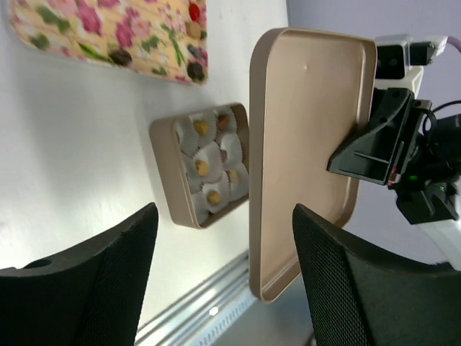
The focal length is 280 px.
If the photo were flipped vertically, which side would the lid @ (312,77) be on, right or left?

right

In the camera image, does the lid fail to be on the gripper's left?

yes

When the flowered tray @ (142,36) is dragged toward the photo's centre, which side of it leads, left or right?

right

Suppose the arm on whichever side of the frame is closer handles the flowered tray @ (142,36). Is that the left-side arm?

yes

